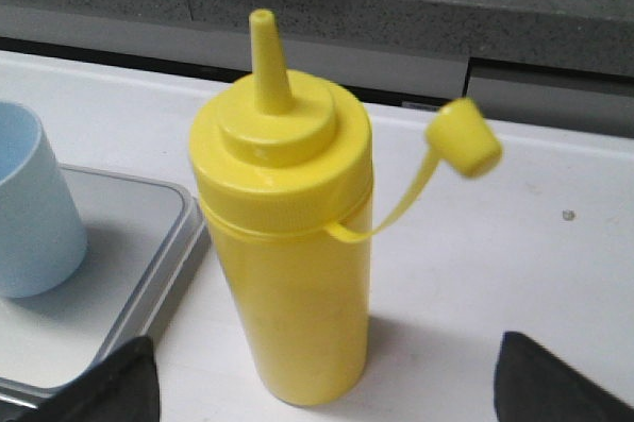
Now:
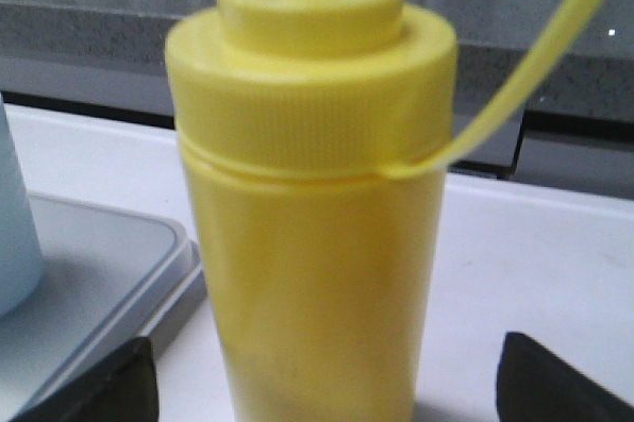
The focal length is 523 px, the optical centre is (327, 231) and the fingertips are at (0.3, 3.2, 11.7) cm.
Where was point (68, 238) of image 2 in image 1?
[100, 205]
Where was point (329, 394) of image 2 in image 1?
[307, 337]
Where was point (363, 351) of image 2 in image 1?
[326, 313]
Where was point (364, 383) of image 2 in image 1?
[329, 329]
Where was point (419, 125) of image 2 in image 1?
[351, 196]
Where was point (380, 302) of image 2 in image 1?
[335, 288]
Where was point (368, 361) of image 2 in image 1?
[330, 318]
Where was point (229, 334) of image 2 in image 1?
[240, 302]
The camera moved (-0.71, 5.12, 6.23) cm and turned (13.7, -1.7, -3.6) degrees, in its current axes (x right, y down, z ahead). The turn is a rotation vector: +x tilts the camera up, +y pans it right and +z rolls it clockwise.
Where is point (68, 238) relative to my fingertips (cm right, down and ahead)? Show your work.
In image 1: (100, 205)
Lens distortion: small
Corrected for the turn = (100, 205) rotated by (-13.7, 1.7, 3.6) degrees = (113, 317)
Parallax in y = 317 - 238 = 79 px
Pixels from centre = 317 - 231 = 86 px
Depth = (focal length * move down - pixels from centre * move ahead) / parallax = (523 * 5.12 - 86 * 6.23) / 79 = (2677.76 - 535.78) / 79 = 2141.98 / 79 = 27.1 cm
Right of the camera = (x - centre x) * depth / focal length = (68 - 327) * 27.1 / 523 = -13.4 cm
Down from the camera = (y - centre y) * depth / focal length = (238 - 231) * 27.1 / 523 = 0.4 cm
From the fingertips = (right, down, depth) - fingertips = (-13.4, 0.4, 27.1) - (0.3, 3.2, 11.7) = (-13.7, -2.8, 15.4) cm
Is that point where the fingertips would close? no
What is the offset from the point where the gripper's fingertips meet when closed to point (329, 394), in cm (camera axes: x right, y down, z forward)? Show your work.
In image 1: (307, 337)
Lens distortion: small
Corrected for the turn = (307, 337) rotated by (-13.7, 1.7, 3.6) degrees = (310, 475)
Parallax in y = 475 - 394 = 81 px
Pixels from centre = 475 - 231 = 244 px
Depth = (focal length * move down - pixels from centre * move ahead) / parallax = (523 * 5.12 - 244 * 6.23) / 81 = (2677.76 - 1520.12) / 81 = 1157.64 / 81 = 14.3 cm
Right of the camera = (x - centre x) * depth / focal length = (329 - 327) * 14.3 / 523 = 0.1 cm
Down from the camera = (y - centre y) * depth / focal length = (394 - 231) * 14.3 / 523 = 4.5 cm
From the fingertips = (right, down, depth) - fingertips = (0.1, 4.5, 14.3) - (0.3, 3.2, 11.7) = (-0.2, 1.3, 2.6) cm
Is that point where the fingertips would close? no
